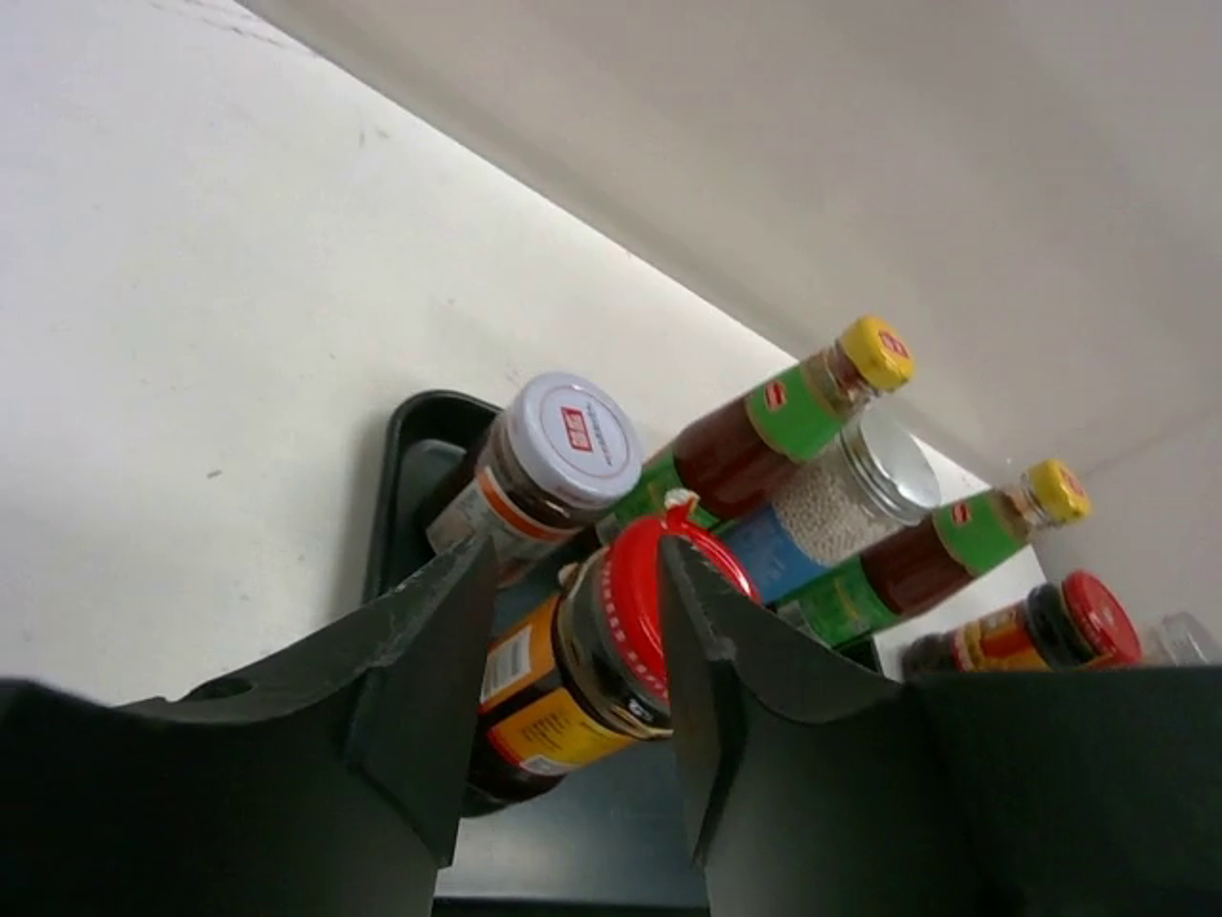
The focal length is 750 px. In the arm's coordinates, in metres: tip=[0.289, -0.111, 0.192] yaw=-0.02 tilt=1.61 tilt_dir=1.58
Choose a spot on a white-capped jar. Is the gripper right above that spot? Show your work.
White-capped jar: pixel (558, 457)
Spot straight below the gripper: (269, 794)
Gap right in the picture ≈ 0.047 m
Gap up in the picture ≈ 0.111 m
Picture right, in the arm's axes = (cos(yaw), sin(yaw)) = (cos(-0.02), sin(-0.02)) = (1.000, -0.020)
Picture up, in the arm's axes = (-sin(yaw), cos(yaw)) = (0.020, 1.000)
Move = gap right * picture right + gap up * picture up = 0.047 * (1.000, -0.020) + 0.111 * (0.020, 1.000) = (0.049, 0.110) m
Target = tip + move = (0.289, -0.111) + (0.049, 0.110) = (0.338, -0.001) m
Length of the move = sqrt(0.049^2 + 0.110^2) = 0.120 m
Lined up (within 0.02 m)? 0.120 >= 0.02, so no
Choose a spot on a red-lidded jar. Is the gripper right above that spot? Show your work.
Red-lidded jar: pixel (575, 692)
Spot straight below the gripper: (269, 794)
Gap right in the picture ≈ 0.059 m
Gap up in the picture ≈ 0.017 m
Picture right, in the arm's axes = (cos(yaw), sin(yaw)) = (cos(-0.02), sin(-0.02)) = (1.000, -0.020)
Picture up, in the arm's axes = (-sin(yaw), cos(yaw)) = (0.020, 1.000)
Move = gap right * picture right + gap up * picture up = 0.059 * (1.000, -0.020) + 0.017 * (0.020, 1.000) = (0.059, 0.016) m
Target = tip + move = (0.289, -0.111) + (0.059, 0.016) = (0.348, -0.095) m
Length of the move = sqrt(0.059^2 + 0.016^2) = 0.061 m
Lined up (within 0.02 m)? 0.061 >= 0.02, so no
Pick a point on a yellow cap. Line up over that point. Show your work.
Yellow cap: pixel (875, 348)
Spot straight below the gripper: (269, 794)
Gap right in the picture ≈ 0.134 m
Gap up in the picture ≈ 0.149 m
Picture right, in the arm's axes = (cos(yaw), sin(yaw)) = (cos(-0.02), sin(-0.02)) = (1.000, -0.020)
Picture up, in the arm's axes = (-sin(yaw), cos(yaw)) = (0.020, 1.000)
Move = gap right * picture right + gap up * picture up = 0.134 * (1.000, -0.020) + 0.149 * (0.020, 1.000) = (0.137, 0.146) m
Target = tip + move = (0.289, -0.111) + (0.137, 0.146) = (0.426, 0.035) m
Length of the move = sqrt(0.137^2 + 0.146^2) = 0.200 m
Lined up already (within 0.02 m)? 0.200 >= 0.02, so no
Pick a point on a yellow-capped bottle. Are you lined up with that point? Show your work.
Yellow-capped bottle: pixel (732, 457)
Spot straight below the gripper: (269, 794)
Gap right in the picture ≈ 0.129 m
Gap up in the picture ≈ 0.144 m
Picture right, in the arm's axes = (cos(yaw), sin(yaw)) = (cos(-0.02), sin(-0.02)) = (1.000, -0.020)
Picture up, in the arm's axes = (-sin(yaw), cos(yaw)) = (0.020, 1.000)
Move = gap right * picture right + gap up * picture up = 0.129 * (1.000, -0.020) + 0.144 * (0.020, 1.000) = (0.132, 0.141) m
Target = tip + move = (0.289, -0.111) + (0.132, 0.141) = (0.421, 0.030) m
Length of the move = sqrt(0.132^2 + 0.141^2) = 0.193 m
Lined up (within 0.02 m)? 0.193 >= 0.02, so no
